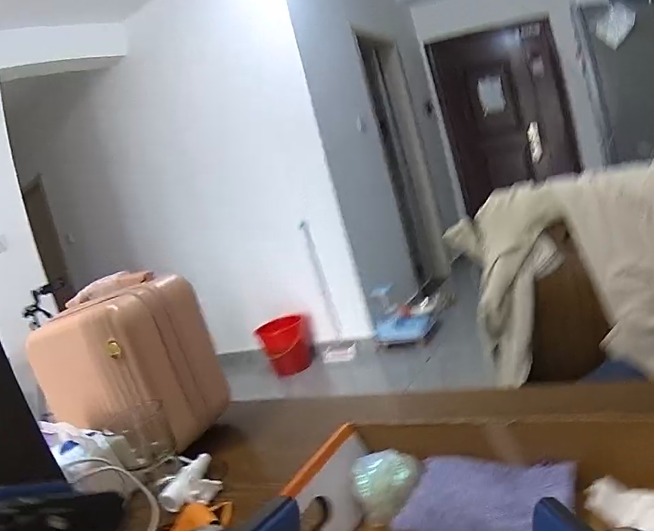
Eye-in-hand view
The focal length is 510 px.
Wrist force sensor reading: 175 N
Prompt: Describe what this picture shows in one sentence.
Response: A tilted view of a room shows a table with a pink case and an open box of items on it, with a bucket, a cloth-draped piece of furniture and a dark door beyond.

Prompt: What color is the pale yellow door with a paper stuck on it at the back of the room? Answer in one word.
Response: Brown

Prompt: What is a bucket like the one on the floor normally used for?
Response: It is normally used for holding and carrying water or other materials.

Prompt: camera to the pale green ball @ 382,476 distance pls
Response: roughly 0.39 m

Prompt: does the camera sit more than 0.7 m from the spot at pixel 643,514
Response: nope

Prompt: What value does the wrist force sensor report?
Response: The wrist force sensor reports 175 N.

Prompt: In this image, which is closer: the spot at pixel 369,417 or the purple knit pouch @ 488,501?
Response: the purple knit pouch @ 488,501

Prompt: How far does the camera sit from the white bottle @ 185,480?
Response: roughly 0.54 m

